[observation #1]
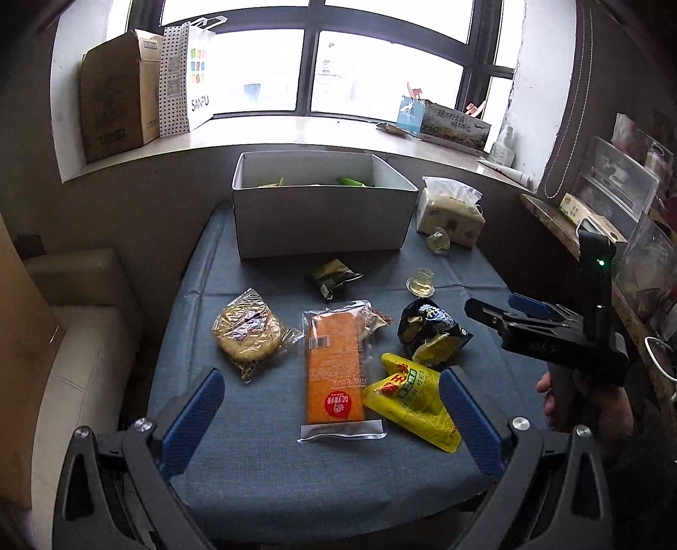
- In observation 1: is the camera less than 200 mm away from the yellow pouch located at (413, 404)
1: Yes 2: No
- 2
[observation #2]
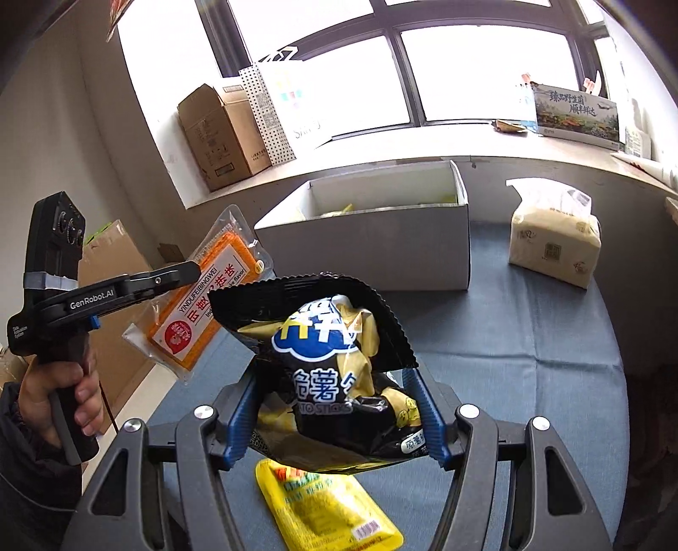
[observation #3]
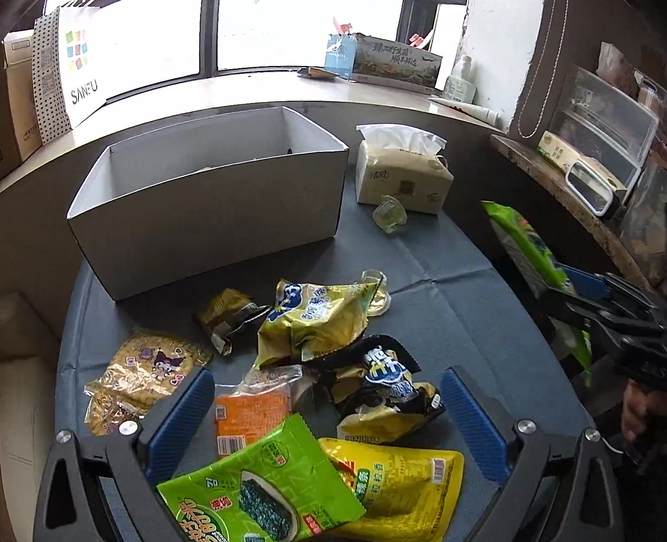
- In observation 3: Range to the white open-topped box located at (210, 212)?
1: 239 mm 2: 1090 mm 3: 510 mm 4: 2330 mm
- 1
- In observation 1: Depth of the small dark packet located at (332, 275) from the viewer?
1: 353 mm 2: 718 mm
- 1
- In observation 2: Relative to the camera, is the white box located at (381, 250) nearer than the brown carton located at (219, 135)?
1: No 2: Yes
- 2
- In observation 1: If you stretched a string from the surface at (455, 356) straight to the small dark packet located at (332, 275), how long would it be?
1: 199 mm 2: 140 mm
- 1
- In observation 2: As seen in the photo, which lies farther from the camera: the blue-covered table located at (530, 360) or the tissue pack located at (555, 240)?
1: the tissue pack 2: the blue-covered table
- 1
